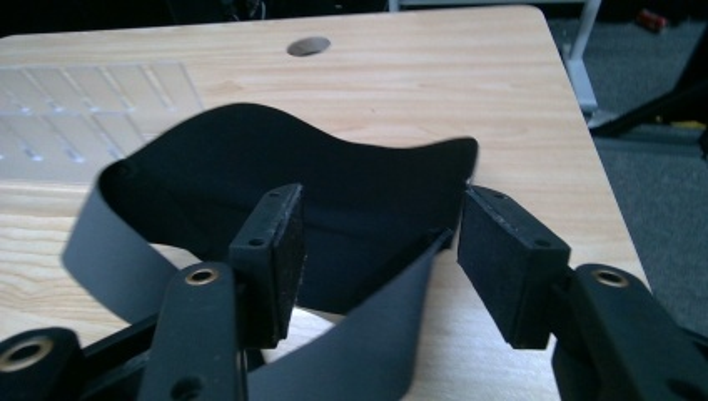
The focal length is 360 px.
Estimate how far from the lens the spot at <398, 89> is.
About 319 mm.
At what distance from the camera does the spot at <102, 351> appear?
I'd say 64 mm.
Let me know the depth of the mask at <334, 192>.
Somewhere near 237 mm.
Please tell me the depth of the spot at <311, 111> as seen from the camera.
It's about 311 mm away.
